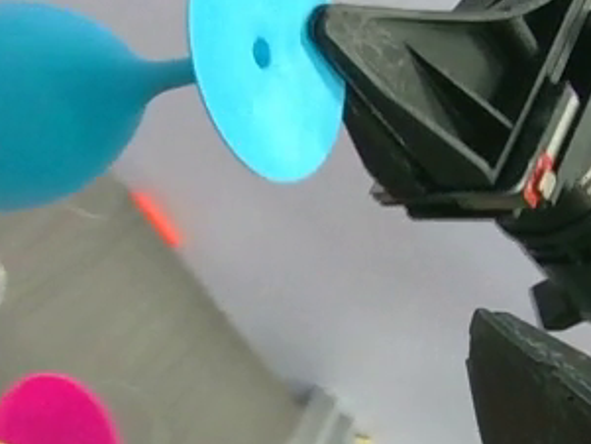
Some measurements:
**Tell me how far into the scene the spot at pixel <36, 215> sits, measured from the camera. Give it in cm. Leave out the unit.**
77.7

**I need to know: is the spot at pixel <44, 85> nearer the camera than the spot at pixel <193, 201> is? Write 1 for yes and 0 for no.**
1

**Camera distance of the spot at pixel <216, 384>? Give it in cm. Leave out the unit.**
84.4

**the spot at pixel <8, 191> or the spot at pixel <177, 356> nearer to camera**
spot at pixel <8, 191>

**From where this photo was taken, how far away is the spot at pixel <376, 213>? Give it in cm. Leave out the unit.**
87.6

